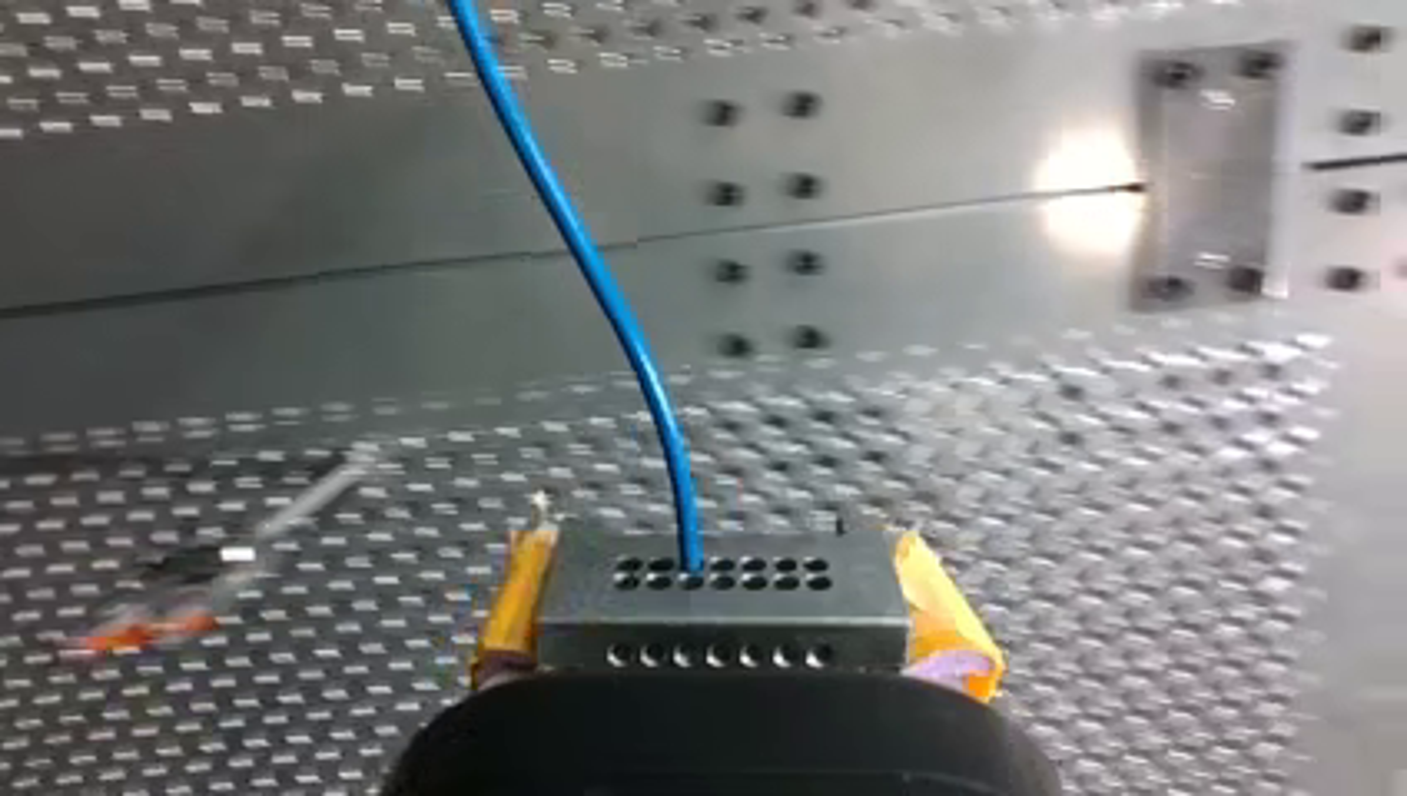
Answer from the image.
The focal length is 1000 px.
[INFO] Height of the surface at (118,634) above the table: 15.9 centimetres
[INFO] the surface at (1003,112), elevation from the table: 0.0 centimetres
